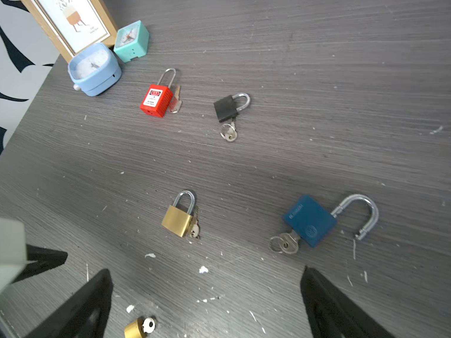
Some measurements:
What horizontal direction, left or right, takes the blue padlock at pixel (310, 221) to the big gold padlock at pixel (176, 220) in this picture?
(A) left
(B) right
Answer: (A) left
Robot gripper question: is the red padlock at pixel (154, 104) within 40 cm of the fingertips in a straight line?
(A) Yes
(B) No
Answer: (A) Yes
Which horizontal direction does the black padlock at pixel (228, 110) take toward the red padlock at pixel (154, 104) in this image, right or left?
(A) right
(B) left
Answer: (B) left
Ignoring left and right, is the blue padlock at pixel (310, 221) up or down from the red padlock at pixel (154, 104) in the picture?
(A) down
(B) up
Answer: (A) down
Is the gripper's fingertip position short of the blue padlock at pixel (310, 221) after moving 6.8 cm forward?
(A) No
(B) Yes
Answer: (B) Yes
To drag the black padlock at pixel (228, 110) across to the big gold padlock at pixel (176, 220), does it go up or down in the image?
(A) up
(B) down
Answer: (B) down
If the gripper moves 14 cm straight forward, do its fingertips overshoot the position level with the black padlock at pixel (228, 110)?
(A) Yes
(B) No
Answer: (B) No
